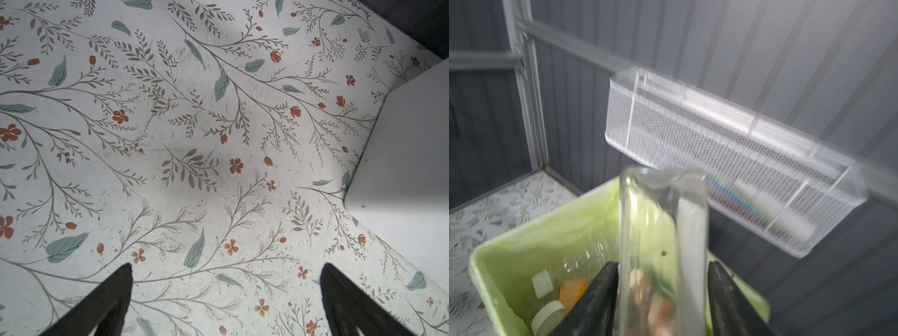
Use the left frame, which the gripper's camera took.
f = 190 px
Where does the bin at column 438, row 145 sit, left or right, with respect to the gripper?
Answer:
Right
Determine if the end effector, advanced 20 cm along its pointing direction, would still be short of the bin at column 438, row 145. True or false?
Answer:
False
